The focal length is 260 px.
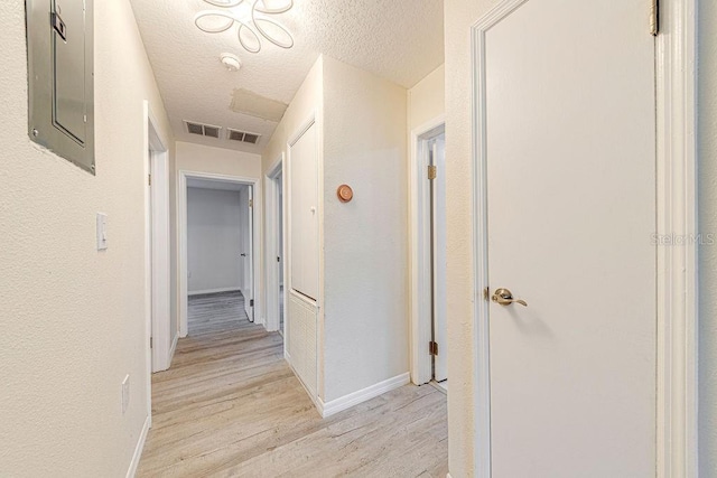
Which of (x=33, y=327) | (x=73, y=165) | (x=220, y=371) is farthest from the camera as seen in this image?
(x=220, y=371)

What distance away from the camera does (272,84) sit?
2.04 meters

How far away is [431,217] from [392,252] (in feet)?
1.43

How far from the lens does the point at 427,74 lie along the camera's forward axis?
1912 millimetres

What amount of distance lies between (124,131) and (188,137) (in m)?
1.92

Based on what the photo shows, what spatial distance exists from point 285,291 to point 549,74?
7.83 ft

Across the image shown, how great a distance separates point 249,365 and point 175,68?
8.08 ft

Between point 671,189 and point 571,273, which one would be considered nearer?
point 671,189

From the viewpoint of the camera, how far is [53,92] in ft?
2.22

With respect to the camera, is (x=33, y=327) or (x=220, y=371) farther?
(x=220, y=371)

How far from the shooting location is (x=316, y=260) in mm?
1854

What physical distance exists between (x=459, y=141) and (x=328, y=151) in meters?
0.88

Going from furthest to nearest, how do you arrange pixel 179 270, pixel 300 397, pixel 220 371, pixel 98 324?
pixel 179 270
pixel 220 371
pixel 300 397
pixel 98 324

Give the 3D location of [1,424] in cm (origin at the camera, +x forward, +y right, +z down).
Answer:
(50, -69, 36)

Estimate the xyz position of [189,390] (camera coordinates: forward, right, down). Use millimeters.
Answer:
(2029, -1309, 1174)

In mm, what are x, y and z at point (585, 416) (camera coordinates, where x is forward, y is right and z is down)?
(790, 685, 538)

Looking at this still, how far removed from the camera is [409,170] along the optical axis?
2.06m

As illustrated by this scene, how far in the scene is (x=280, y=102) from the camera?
7.55 feet

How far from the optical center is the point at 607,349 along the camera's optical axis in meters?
0.75

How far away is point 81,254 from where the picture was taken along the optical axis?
818 mm

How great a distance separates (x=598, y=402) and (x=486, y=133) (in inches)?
37.9

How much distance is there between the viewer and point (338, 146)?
1764 mm

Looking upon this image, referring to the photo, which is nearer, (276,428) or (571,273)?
(571,273)
